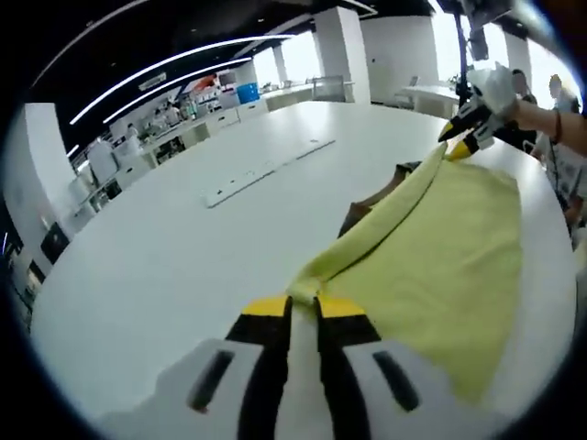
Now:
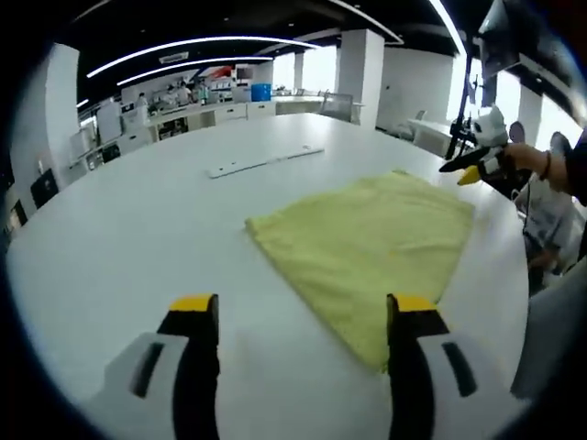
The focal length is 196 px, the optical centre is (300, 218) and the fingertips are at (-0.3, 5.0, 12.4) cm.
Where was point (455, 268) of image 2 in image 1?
[521, 266]
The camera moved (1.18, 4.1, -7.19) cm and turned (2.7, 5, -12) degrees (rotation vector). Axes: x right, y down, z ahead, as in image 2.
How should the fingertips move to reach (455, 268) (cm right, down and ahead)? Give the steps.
Same point in image 1: (521, 266)
Lens distortion: too large to triangulate
Estimated depth ~ 18.8 cm
Right of the camera ~ 20.0 cm
Down from the camera ~ 6.5 cm
From the fingertips = (right, down, depth) - fingertips = (20.0, 6.5, 18.8) - (-0.3, 5.0, 12.4) = (20.3, 1.5, 6.4) cm
If I closed now, would that point be between the fingertips? no
